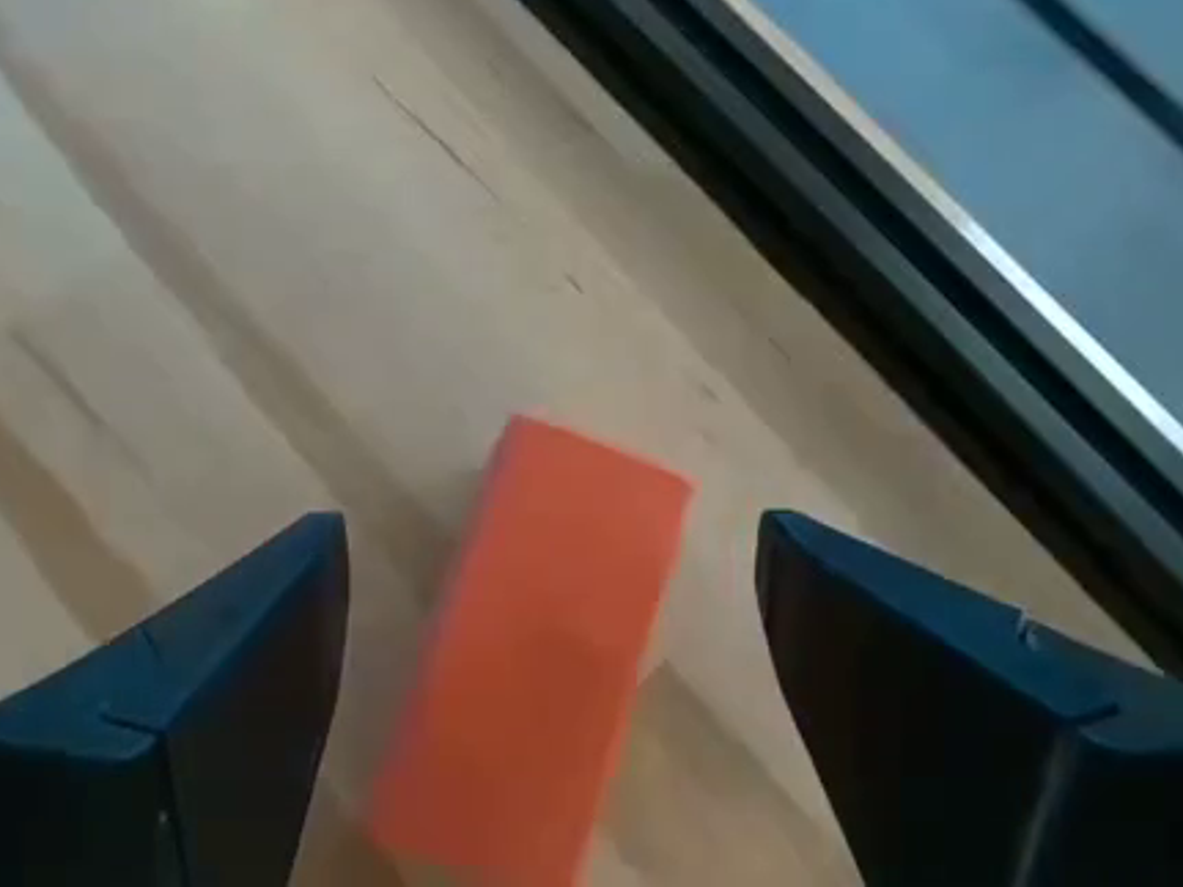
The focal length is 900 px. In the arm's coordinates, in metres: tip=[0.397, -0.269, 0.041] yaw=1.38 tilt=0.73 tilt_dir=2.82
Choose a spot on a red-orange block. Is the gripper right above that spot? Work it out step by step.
Red-orange block: at (544, 627)
Where the gripper would land: (543, 569)
Offset right in the image ≈ 0.001 m
Offset up in the image ≈ -0.008 m
Image right, in the arm's axes = (cos(yaw), sin(yaw)) = (cos(1.38), sin(1.38)) = (0.190, 0.982)
Image up, in the arm's axes = (-sin(yaw), cos(yaw)) = (-0.982, 0.190)
Move = offset right * image right + offset up * image up = 0.001 * (0.190, 0.982) + (-0.008) * (-0.982, 0.190) = (0.008, -0.001) m
Target = tip + move = (0.397, -0.269) + (0.008, -0.001) = (0.405, -0.270) m
Length of the move = sqrt(0.008^2 + (-0.001)^2) = 0.008 m
Lined up (within 0.02 m)? 0.008 < 0.02, so yes
